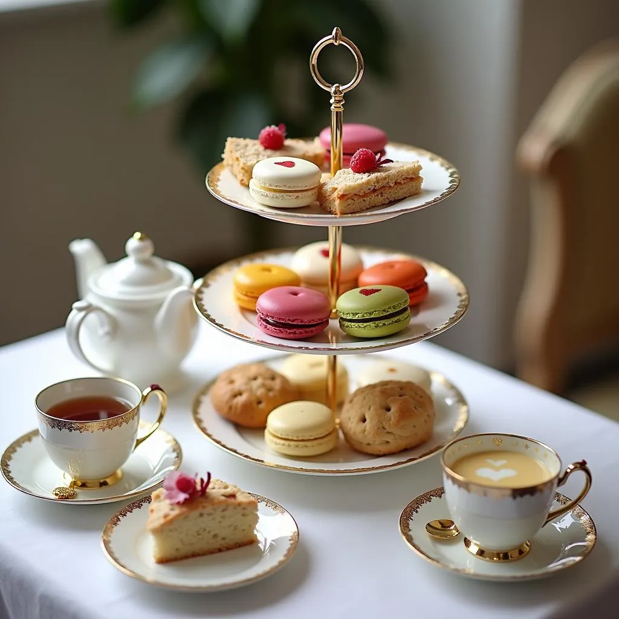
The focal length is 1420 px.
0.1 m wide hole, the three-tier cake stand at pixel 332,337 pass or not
No
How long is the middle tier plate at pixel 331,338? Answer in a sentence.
Measured end to end, the middle tier plate at pixel 331,338 is approximately 0.214 m.
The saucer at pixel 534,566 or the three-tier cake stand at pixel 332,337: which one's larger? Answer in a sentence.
Physically, out of the three-tier cake stand at pixel 332,337 and the saucer at pixel 534,566, the larger is the three-tier cake stand.
